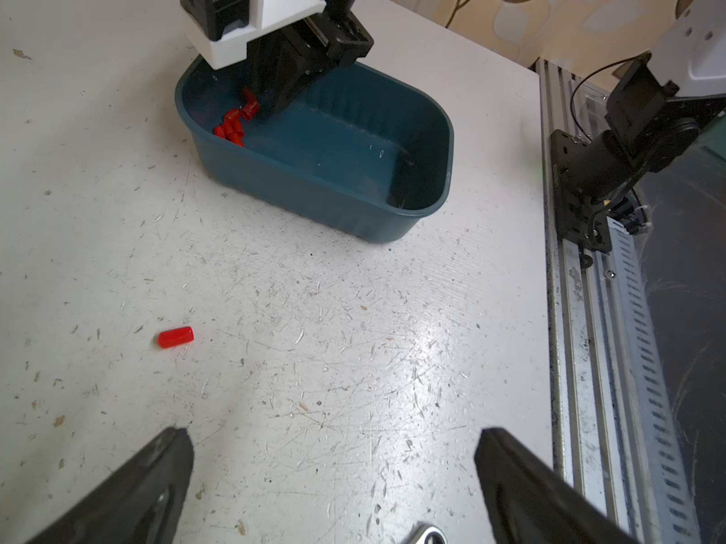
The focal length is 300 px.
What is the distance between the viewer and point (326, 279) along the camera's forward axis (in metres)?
0.275

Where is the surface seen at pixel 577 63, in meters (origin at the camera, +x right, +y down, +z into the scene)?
(0.405, -0.373, 0.615)

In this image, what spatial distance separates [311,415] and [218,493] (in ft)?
0.239

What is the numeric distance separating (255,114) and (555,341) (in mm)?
386

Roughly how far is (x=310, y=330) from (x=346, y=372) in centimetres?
4.3

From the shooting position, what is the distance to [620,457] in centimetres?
29.3

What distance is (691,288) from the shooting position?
0.429 meters

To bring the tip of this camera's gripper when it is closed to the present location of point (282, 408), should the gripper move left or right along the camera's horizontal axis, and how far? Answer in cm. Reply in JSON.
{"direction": "left", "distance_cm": 5.2}

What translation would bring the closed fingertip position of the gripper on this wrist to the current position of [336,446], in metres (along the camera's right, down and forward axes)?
(-0.012, 0.070, 0.127)

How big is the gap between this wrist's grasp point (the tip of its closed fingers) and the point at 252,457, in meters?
0.144

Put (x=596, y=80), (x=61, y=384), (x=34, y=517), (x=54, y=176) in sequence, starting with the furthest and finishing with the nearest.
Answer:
(x=596, y=80), (x=54, y=176), (x=61, y=384), (x=34, y=517)

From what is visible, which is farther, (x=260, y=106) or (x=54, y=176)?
(x=260, y=106)

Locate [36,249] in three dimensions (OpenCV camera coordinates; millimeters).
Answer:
(-246, -16, 207)

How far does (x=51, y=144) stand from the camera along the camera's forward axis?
0.796 feet

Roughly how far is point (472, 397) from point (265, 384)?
17.6 cm

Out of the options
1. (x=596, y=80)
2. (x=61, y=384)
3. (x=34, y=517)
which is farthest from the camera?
(x=596, y=80)

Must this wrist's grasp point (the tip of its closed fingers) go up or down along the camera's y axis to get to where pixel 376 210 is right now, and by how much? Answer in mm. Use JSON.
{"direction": "up", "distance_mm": 97}

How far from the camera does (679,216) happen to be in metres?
0.497

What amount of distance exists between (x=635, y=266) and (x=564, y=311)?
0.486 ft

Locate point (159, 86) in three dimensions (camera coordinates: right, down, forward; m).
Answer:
(-0.218, -0.185, 0.304)

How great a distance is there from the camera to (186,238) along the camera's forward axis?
9.74 inches

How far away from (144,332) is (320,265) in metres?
0.146

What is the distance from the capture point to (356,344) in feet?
0.851

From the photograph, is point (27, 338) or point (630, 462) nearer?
point (27, 338)

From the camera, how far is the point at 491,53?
0.560m

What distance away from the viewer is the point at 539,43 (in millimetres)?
601

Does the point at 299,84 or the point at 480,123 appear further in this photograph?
the point at 480,123
